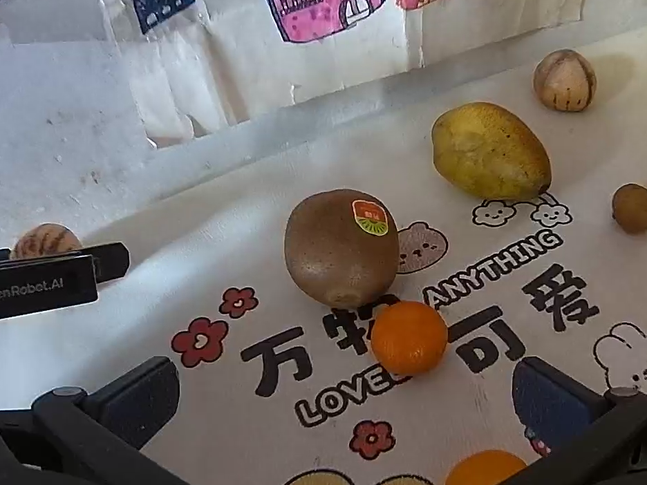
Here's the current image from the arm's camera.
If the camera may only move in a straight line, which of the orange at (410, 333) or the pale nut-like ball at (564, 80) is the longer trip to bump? the pale nut-like ball
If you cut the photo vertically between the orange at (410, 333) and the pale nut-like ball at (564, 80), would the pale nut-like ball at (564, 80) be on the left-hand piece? no
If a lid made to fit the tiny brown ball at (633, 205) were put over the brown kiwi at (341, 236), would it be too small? yes
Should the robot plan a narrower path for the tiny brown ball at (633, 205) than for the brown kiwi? yes
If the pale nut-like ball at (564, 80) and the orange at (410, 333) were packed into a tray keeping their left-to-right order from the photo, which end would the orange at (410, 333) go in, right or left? left
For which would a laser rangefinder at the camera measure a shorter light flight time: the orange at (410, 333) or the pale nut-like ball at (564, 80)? the orange
